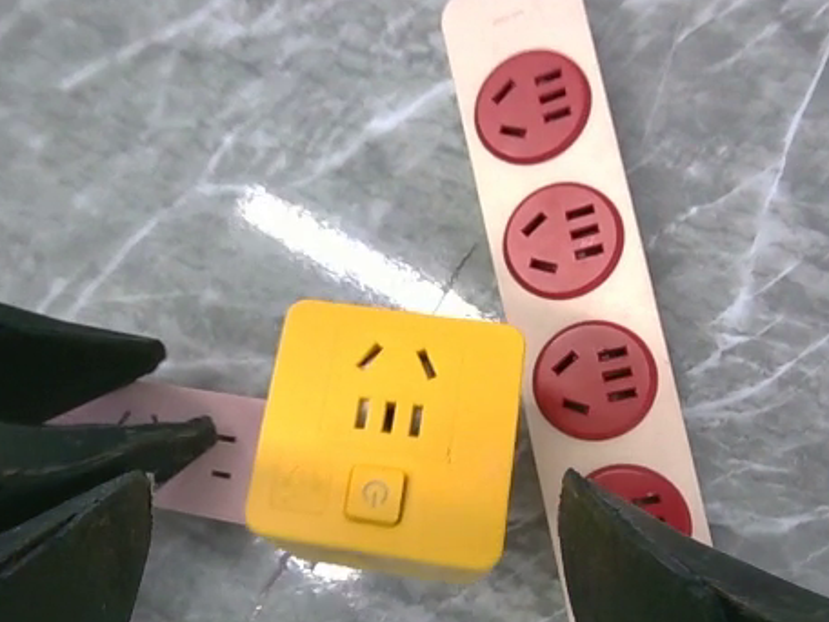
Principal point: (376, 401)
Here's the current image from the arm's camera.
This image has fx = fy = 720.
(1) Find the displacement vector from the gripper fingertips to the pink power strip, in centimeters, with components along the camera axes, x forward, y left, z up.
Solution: (10.4, 5.4, -1.0)
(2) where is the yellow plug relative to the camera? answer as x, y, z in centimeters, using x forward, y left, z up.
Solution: (16.7, -0.3, -0.9)
